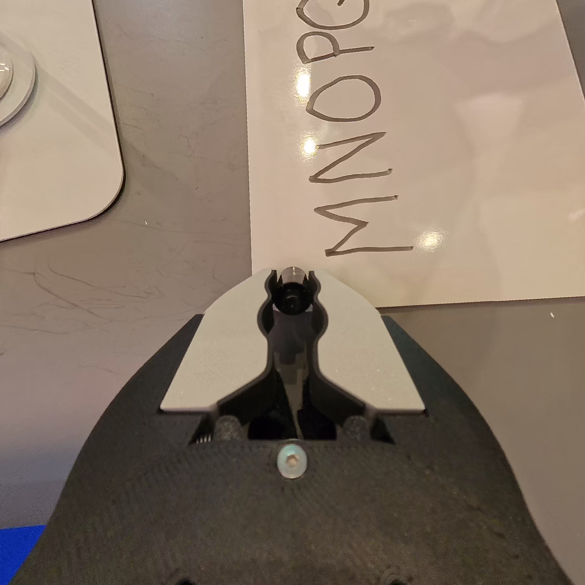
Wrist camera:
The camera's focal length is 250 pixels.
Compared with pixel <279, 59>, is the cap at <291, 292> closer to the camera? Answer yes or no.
Yes.
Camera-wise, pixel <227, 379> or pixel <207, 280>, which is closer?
Pixel <227, 379>.
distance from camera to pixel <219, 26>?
0.177 metres.
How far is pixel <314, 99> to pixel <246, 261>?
0.122 metres.
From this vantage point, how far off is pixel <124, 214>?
0.154 metres.
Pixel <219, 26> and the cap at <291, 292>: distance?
0.208 metres.
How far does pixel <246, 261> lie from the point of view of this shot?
0.150 metres.
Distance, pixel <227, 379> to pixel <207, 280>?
0.091 metres.
